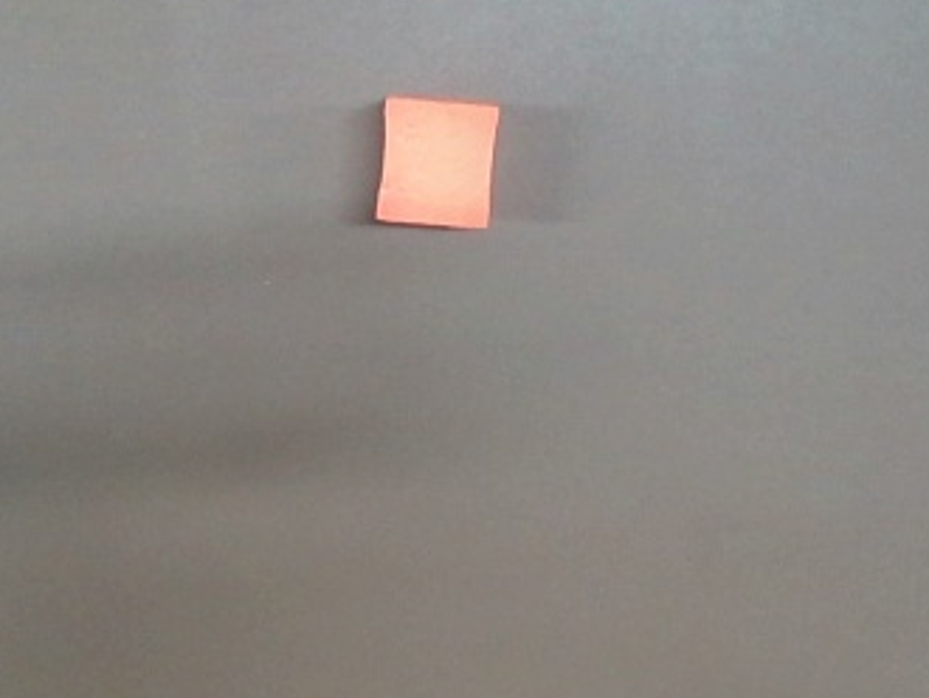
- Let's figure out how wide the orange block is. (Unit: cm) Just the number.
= 5.7
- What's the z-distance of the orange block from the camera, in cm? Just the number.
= 55.9
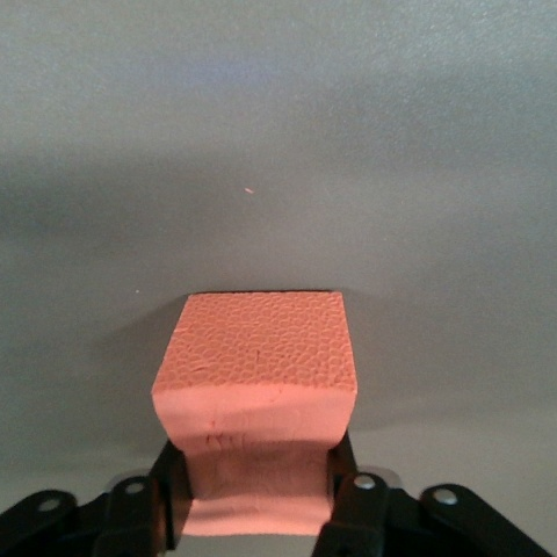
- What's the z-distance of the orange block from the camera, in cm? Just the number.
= 12.2
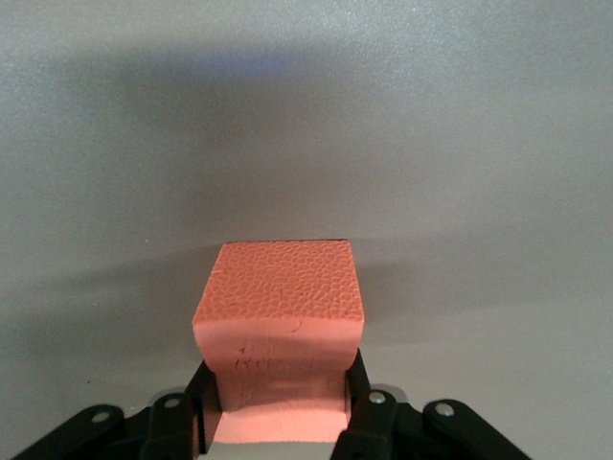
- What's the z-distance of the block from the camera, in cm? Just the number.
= 12.3
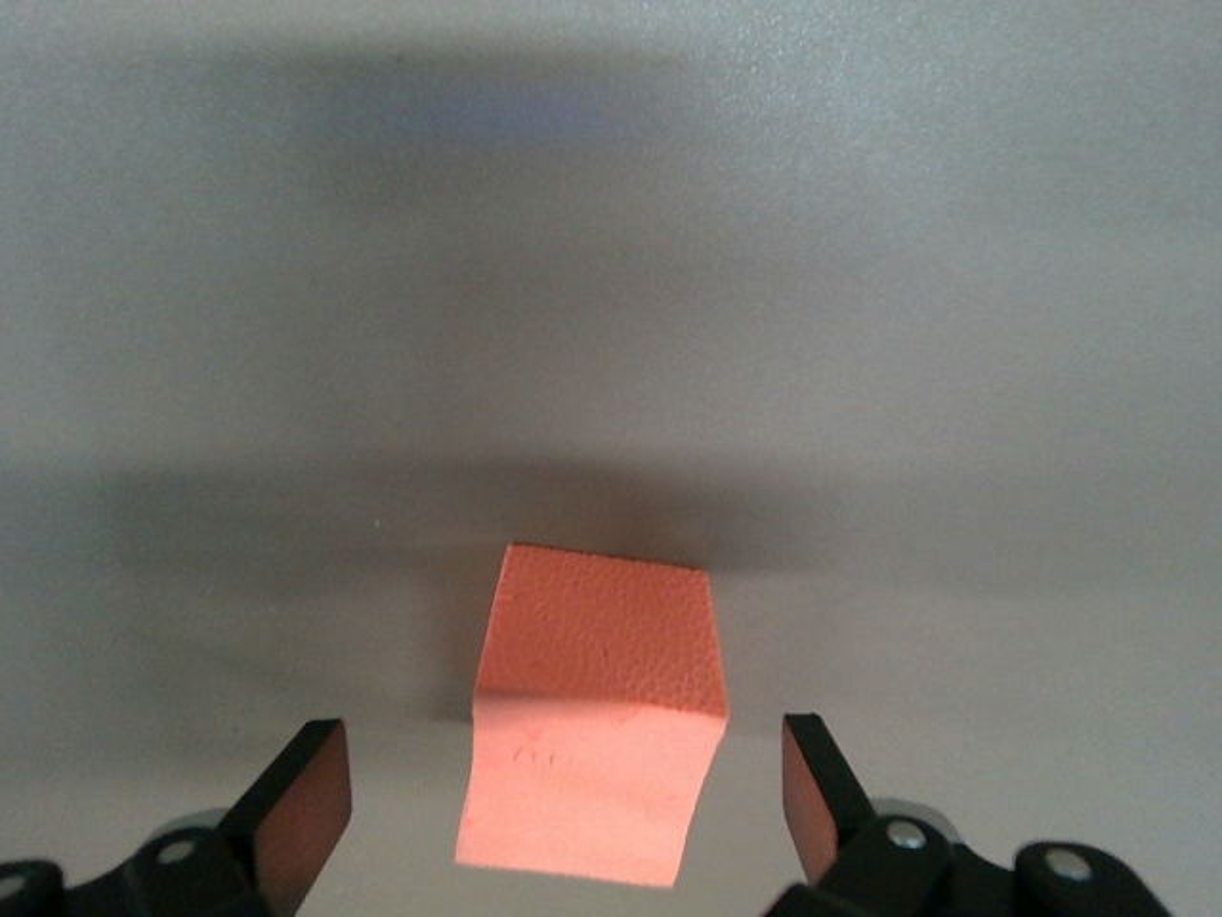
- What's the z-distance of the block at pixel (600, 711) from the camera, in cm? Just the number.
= 16.6
